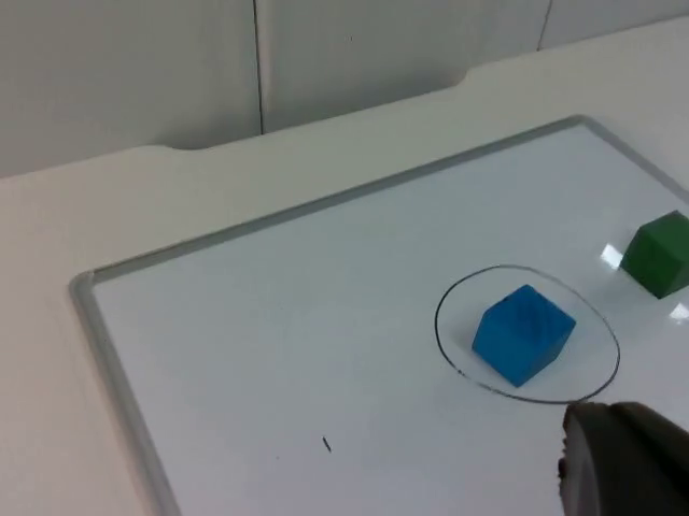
I'd like to know which is nearer the camera: the blue cube near (x=522, y=334) or the point at (x=548, y=148). Answer: Of the blue cube near (x=522, y=334) and the point at (x=548, y=148), nearest the camera position is the blue cube near (x=522, y=334).
Quick one: depth of the point at (x=158, y=399), in cm? Answer: Along the camera's viewing axis, the point at (x=158, y=399) is 48.2 cm out.
Estimate the distance from the camera to the point at (x=321, y=242). I need it in cm. Answer: The camera sees the point at (x=321, y=242) at a depth of 60.2 cm.
Estimate the distance that separates the point at (x=321, y=242) and the point at (x=548, y=148). I need it in cm. Answer: The point at (x=321, y=242) and the point at (x=548, y=148) are 29.0 cm apart.
In this image, is the point at (x=332, y=103) over 170 cm away from the camera? Answer: no
Find the depth of the point at (x=650, y=368). I need it in cm. Answer: The estimated depth of the point at (x=650, y=368) from the camera is 52.2 cm.
Tell me the distance from the camera to the point at (x=412, y=186). I need it in cm. Answer: The camera is separated from the point at (x=412, y=186) by 66.4 cm.
